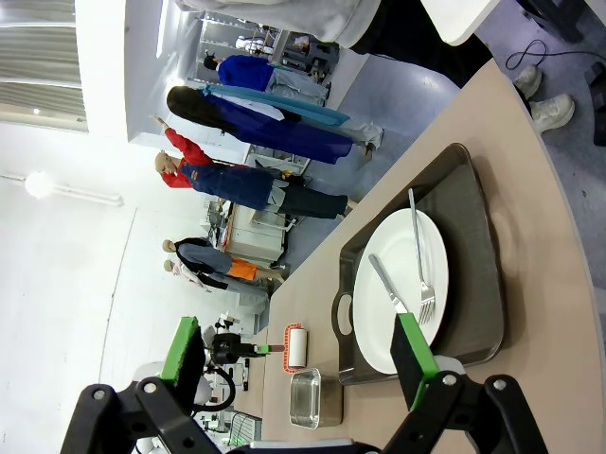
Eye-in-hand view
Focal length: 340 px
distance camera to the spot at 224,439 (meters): 2.52
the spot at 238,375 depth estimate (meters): 2.46
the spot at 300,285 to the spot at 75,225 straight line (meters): 5.46
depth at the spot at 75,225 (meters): 4.90
